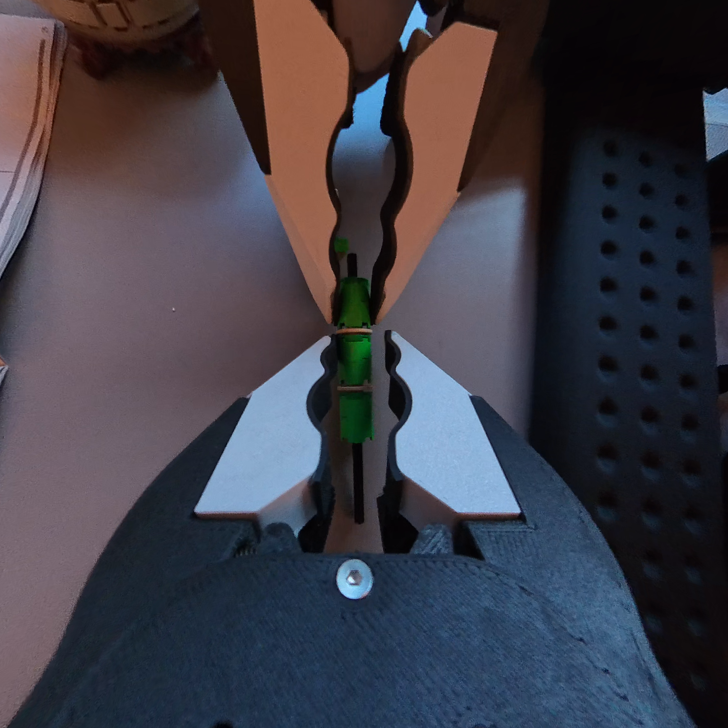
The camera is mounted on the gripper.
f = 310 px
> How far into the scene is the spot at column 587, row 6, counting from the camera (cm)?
16.2 cm
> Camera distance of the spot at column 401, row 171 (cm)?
11.3 cm
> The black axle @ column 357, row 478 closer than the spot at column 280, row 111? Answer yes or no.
no
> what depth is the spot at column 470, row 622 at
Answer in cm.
4.5 cm
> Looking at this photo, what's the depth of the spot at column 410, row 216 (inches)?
4.5 in
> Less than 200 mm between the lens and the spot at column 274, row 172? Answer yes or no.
yes
